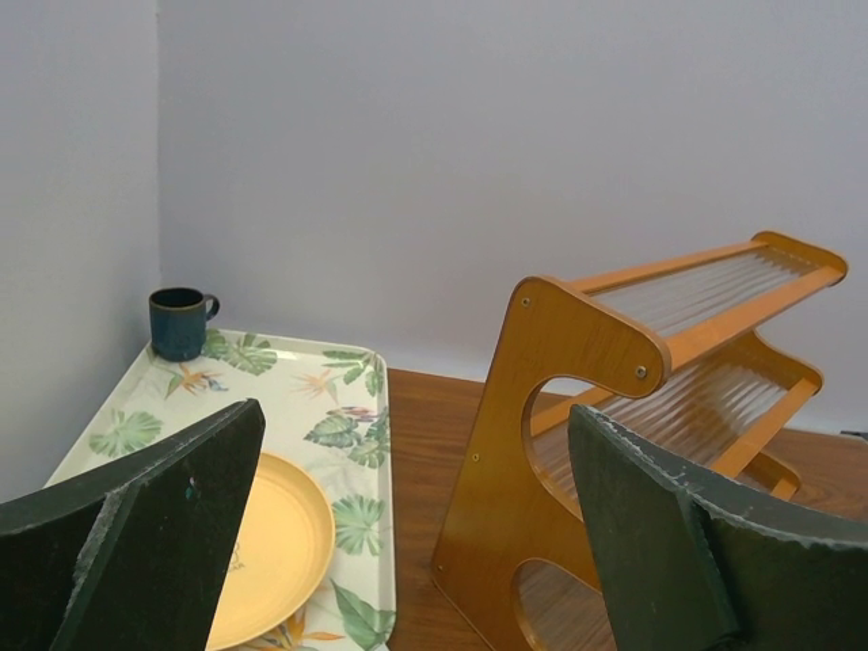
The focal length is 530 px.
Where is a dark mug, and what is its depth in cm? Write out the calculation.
Position in the image: (182, 312)
Edge pixels: (184, 288), (184, 360)
Size in the image = 360 - 288 = 72 px
Real size ≈ 9.2 cm
Depth = focal length * real size / size in the image = 530 * 9.2 / 72 = 67.7 cm
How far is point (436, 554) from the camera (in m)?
0.464
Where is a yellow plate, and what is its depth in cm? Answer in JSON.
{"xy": [285, 548], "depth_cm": 46.1}
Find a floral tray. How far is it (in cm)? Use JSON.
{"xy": [320, 393], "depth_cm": 67.0}
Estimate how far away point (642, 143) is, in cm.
66.7
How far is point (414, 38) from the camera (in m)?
0.604
